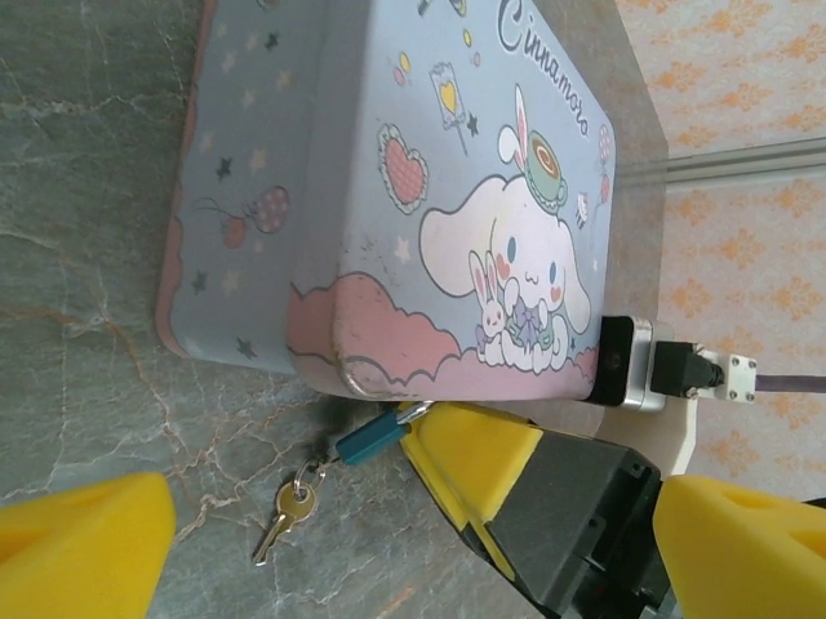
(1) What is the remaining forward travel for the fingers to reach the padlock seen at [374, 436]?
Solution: Around 7.5 cm.
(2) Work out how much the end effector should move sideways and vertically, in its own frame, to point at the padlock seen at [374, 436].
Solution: 1.4 cm left, 4.8 cm down.
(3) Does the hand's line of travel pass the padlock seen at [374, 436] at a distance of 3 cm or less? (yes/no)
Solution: No.
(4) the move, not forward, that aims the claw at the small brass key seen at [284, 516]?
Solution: 4.6 cm left, 7.4 cm down.
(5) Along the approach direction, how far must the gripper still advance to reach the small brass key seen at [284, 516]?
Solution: Around 6.2 cm.
